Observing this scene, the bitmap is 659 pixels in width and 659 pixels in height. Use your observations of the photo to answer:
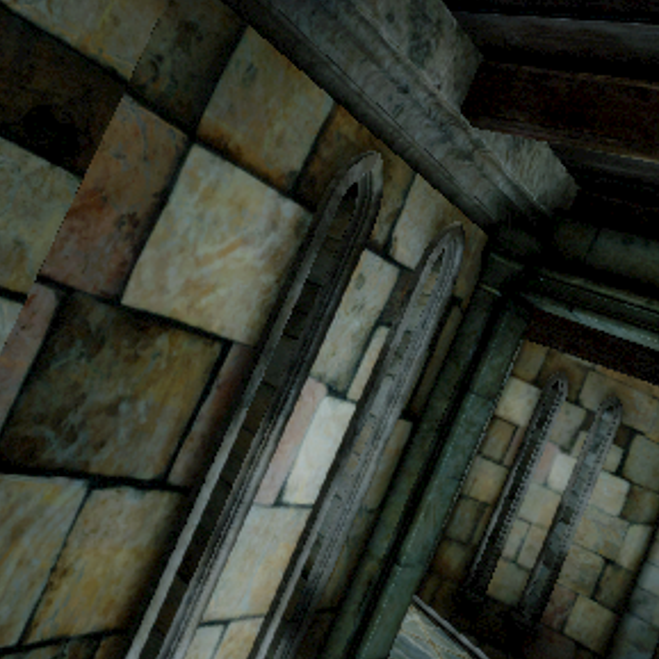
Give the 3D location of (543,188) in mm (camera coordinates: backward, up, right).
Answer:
(-4354, 846, 1225)

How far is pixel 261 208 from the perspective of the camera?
2.83m

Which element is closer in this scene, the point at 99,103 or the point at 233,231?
the point at 99,103

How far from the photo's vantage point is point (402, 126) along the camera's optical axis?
3308mm

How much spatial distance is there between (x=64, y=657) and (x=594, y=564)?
10587 mm

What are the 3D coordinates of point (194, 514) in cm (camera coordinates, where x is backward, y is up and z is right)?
(-313, -75, -57)

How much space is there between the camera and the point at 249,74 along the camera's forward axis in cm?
253

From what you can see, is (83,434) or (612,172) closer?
(83,434)

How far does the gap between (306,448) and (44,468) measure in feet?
4.89

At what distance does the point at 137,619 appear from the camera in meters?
3.12

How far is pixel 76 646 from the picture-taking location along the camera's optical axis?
2.92m

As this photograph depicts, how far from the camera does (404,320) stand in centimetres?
391

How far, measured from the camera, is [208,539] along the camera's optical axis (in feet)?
11.0

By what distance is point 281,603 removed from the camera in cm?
393

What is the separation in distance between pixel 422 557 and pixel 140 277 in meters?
3.16

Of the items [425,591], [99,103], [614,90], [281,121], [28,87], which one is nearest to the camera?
[28,87]

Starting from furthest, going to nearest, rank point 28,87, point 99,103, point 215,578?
point 215,578, point 99,103, point 28,87

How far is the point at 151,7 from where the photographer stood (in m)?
2.12

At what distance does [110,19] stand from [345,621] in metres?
3.67

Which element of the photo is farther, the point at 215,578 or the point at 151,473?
the point at 215,578

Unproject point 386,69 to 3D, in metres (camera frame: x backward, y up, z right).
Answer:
(-2.95, 1.08, 0.23)

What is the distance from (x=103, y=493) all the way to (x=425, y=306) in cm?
208

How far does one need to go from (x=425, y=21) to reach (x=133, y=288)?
162 centimetres
